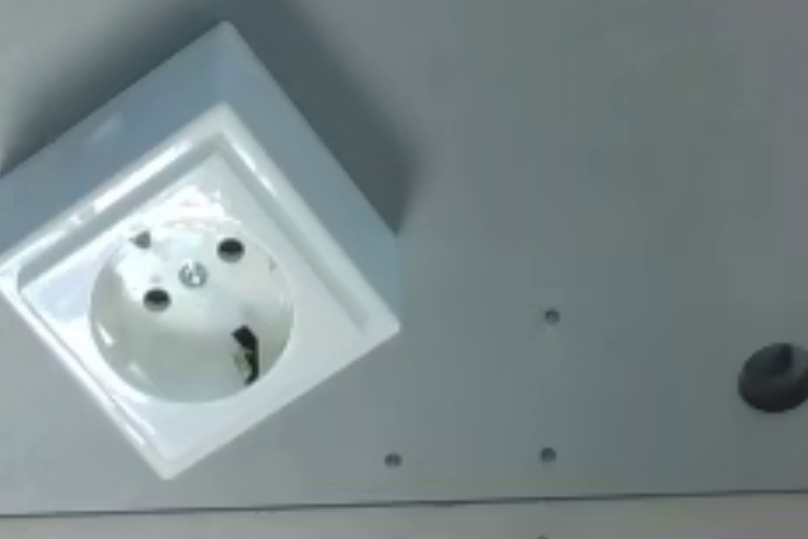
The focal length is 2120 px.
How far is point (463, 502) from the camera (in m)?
0.500
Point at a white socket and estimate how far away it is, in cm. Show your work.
Position in the image: (183, 243)
Edge pixels: (93, 118), (290, 398)
Span in the image = sqrt((290 - 93)^2 + (398 - 118)^2) = 342 px
Physical span: about 7.1 cm
Depth = focal length * physical span / span in the image = 2120 * 7.1 / 342 = 44.0 cm
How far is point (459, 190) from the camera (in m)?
0.460
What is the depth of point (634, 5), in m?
0.441
